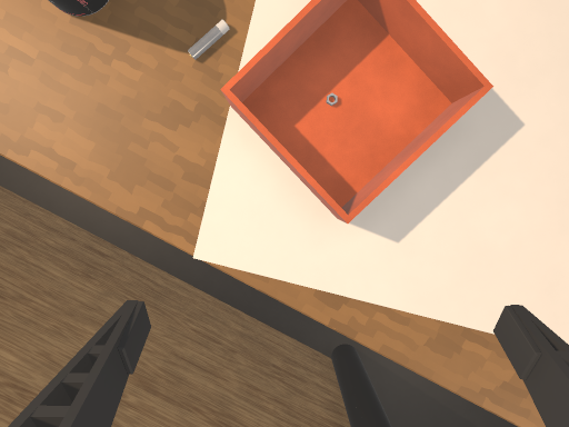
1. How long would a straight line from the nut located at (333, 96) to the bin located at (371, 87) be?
~3.8 centimetres
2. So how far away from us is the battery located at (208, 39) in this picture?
~34.7 centimetres
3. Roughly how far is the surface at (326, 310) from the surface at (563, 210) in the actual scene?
~25.4 centimetres
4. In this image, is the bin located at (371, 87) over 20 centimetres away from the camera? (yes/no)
Yes
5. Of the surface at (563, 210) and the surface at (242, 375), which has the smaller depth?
The surface at (563, 210)
